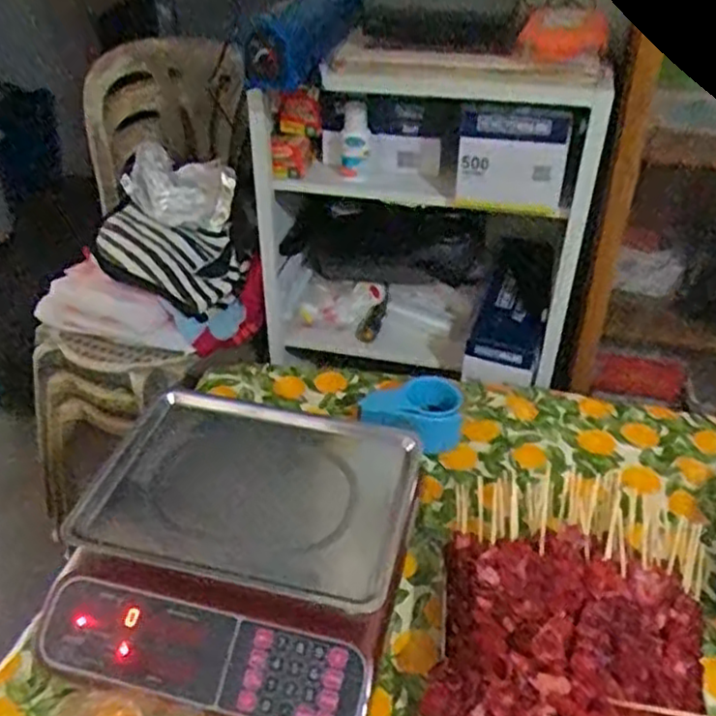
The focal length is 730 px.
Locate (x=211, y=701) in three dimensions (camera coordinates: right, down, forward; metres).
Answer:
(-0.133, 0.312, 0.658)

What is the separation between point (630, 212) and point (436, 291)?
13.73 inches

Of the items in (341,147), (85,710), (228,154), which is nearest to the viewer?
(85,710)

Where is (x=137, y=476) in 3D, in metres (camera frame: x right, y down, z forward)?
(-0.229, 0.123, 0.754)

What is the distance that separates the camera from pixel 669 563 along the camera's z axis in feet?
2.26

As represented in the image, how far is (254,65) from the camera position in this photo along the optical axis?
37.60 inches

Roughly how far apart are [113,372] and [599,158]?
0.83 m

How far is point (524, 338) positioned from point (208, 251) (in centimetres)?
57.8

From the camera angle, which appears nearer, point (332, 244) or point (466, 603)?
point (466, 603)

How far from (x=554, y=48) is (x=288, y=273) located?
55.7 cm

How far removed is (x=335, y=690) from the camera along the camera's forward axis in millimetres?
647

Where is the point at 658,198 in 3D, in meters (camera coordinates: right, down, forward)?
(0.431, -0.228, 1.039)

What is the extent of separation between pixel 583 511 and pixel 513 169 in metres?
0.51

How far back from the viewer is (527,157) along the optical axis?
0.98 m

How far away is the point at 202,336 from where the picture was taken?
122.7 centimetres

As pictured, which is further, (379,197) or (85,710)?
(379,197)

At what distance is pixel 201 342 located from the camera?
123.3 centimetres

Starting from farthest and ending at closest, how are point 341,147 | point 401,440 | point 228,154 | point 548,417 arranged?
point 228,154, point 341,147, point 548,417, point 401,440

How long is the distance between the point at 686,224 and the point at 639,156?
0.14m

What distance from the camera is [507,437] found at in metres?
0.96

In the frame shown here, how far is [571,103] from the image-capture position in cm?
94.0

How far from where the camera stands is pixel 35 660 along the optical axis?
0.71 meters

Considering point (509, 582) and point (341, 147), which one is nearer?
point (509, 582)
